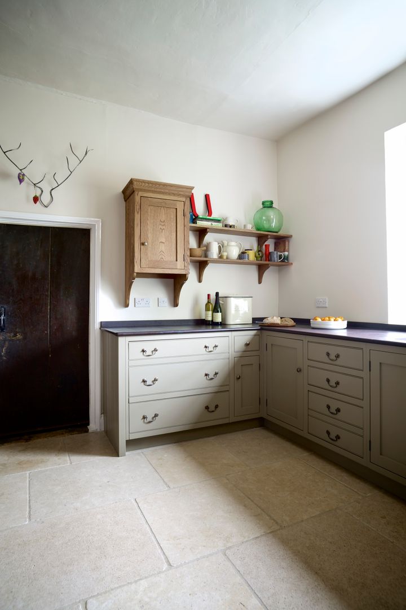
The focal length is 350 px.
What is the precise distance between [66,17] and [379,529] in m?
3.30

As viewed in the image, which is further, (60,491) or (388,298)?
(388,298)

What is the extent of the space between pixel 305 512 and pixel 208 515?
500mm

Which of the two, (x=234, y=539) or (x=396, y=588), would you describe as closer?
(x=396, y=588)

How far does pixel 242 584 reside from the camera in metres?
1.35

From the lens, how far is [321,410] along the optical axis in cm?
245

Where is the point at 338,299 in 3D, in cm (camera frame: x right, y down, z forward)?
(120, -5, 314)

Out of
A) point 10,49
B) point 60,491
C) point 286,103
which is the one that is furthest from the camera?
point 286,103

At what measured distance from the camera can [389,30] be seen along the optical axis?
226 cm

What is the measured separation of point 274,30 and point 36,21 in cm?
149

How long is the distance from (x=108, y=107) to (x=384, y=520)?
11.6 feet

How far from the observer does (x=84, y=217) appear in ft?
9.84

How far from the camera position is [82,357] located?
306 centimetres

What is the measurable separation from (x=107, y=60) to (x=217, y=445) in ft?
9.60

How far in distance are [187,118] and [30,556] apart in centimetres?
344

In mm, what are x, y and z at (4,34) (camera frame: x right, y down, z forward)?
(-1283, -1745, 2285)

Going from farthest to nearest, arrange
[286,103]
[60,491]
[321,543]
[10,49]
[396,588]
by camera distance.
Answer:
[286,103] → [10,49] → [60,491] → [321,543] → [396,588]

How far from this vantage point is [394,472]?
1.93m

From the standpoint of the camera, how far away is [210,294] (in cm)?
348

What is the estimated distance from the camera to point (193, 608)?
125cm

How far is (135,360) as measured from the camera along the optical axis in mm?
2551

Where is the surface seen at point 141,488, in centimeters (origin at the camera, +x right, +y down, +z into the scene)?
(-36, 107, 206)
